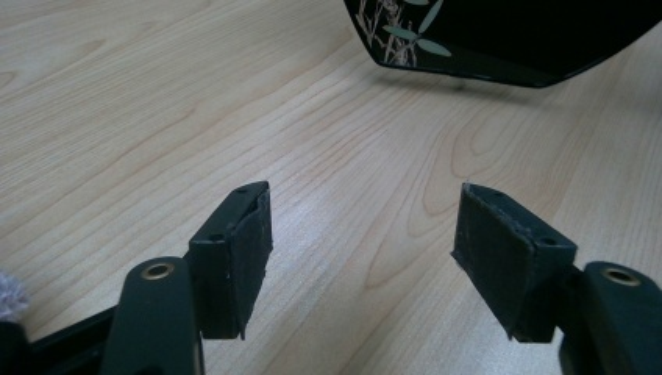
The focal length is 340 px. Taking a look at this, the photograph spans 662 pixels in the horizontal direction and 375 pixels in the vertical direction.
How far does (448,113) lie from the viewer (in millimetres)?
198

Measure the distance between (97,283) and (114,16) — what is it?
19.9 cm

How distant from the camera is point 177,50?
213 millimetres

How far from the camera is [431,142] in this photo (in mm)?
180

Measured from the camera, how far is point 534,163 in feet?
0.585

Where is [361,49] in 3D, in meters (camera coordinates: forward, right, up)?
(0.233, 0.021, 0.095)

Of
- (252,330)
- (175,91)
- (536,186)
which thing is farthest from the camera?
(175,91)

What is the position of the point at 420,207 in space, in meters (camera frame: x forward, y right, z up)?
(0.154, 0.041, -0.009)

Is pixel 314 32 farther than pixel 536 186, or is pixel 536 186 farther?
pixel 314 32

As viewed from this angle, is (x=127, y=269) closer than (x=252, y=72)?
Yes

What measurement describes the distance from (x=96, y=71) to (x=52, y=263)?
0.122 meters

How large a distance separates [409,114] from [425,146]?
25mm

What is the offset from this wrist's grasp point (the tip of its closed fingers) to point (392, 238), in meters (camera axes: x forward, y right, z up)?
(0.029, 0.016, -0.014)

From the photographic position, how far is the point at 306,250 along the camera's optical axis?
0.446ft

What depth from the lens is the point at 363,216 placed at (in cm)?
14.8

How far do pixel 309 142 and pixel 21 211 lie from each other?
124mm

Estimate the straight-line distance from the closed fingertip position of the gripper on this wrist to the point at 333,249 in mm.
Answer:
31

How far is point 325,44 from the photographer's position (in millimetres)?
232

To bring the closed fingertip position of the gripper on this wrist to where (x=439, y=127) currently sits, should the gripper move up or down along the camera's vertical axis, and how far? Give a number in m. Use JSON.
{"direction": "up", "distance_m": 0.041}

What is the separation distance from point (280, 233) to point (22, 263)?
0.094m

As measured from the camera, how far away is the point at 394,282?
5.15 inches

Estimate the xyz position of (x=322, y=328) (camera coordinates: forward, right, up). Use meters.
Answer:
(0.118, -0.003, -0.049)

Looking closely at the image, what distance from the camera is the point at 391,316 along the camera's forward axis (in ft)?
0.402

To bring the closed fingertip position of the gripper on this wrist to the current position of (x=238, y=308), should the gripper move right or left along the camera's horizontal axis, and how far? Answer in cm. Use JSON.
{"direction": "left", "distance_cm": 2.9}

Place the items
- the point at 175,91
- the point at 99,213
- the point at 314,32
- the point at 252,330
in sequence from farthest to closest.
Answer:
the point at 314,32 → the point at 175,91 → the point at 99,213 → the point at 252,330

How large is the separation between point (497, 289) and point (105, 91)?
20.8 centimetres

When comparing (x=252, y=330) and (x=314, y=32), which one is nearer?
(x=252, y=330)
